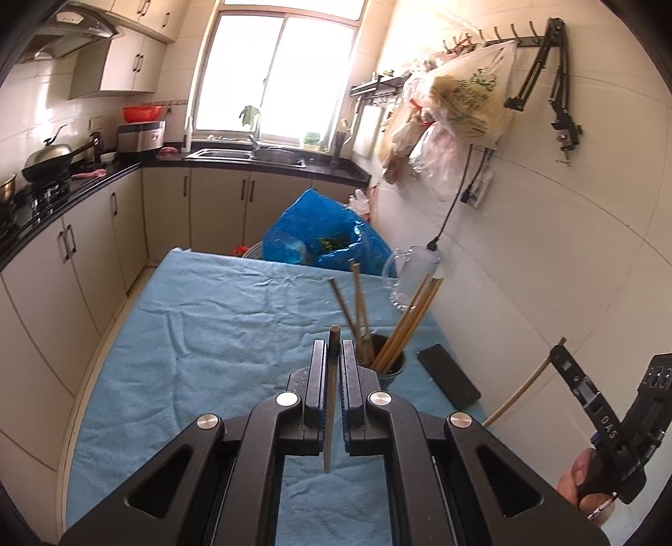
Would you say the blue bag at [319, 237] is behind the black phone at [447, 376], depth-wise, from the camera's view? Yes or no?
Yes
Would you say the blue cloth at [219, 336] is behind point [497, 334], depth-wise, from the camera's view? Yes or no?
No
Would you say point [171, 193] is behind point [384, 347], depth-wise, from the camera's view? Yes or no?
Yes
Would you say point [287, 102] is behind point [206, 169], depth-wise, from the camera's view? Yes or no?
Yes
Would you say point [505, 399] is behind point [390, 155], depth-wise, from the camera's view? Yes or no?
No
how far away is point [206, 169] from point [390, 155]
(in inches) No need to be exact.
40
